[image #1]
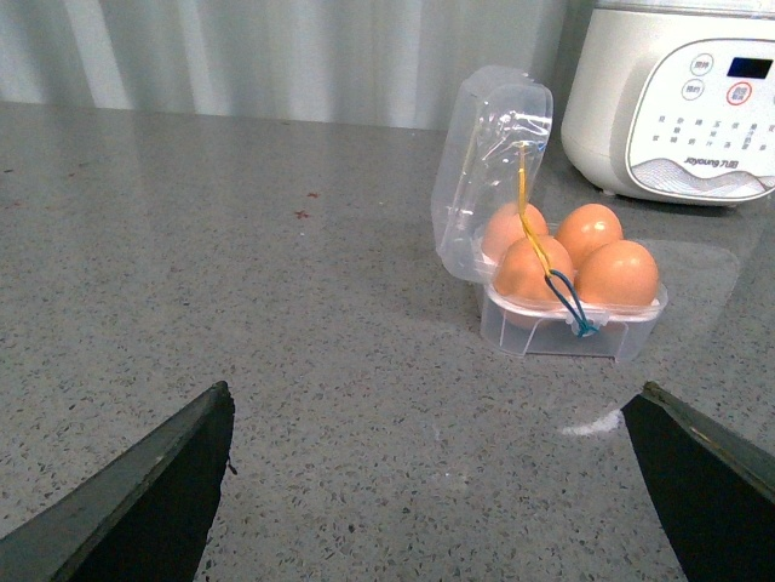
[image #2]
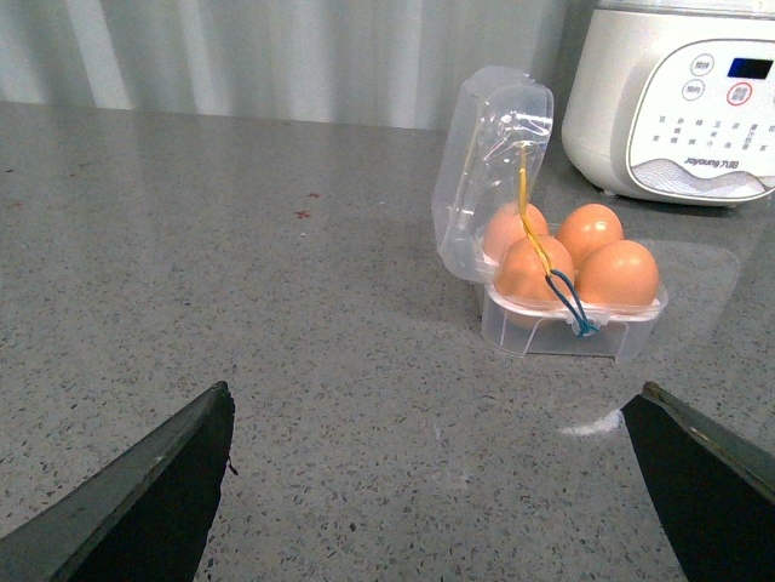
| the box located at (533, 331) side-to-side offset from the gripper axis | 7.0 cm to the right |
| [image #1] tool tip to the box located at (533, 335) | 17.5 cm |
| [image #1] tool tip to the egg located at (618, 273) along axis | 14.4 cm |
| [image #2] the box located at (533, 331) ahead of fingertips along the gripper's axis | 13.8 cm |
